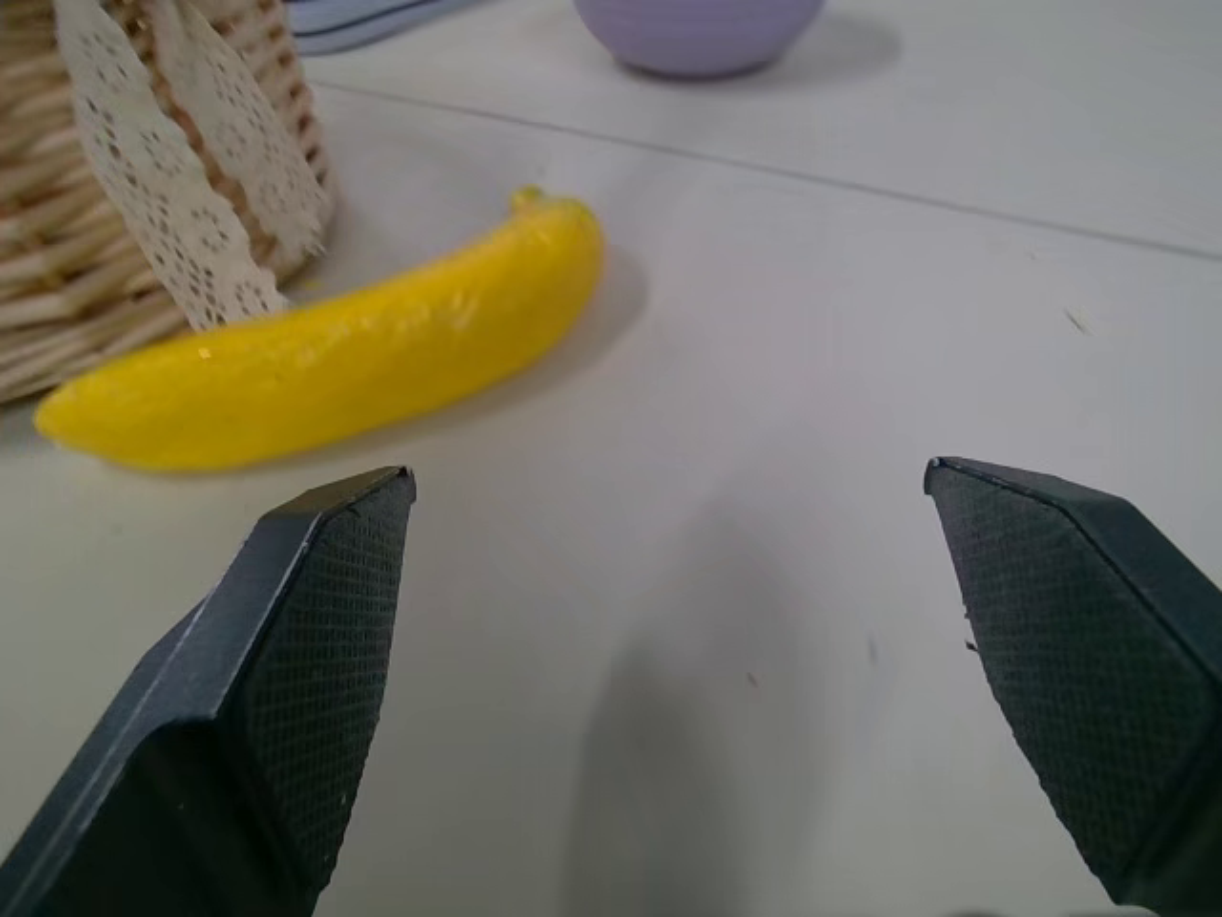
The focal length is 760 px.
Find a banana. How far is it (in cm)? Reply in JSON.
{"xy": [235, 396], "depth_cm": 17.5}
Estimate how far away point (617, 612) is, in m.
0.146
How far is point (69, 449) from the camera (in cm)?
19.3
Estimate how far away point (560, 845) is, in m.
0.116
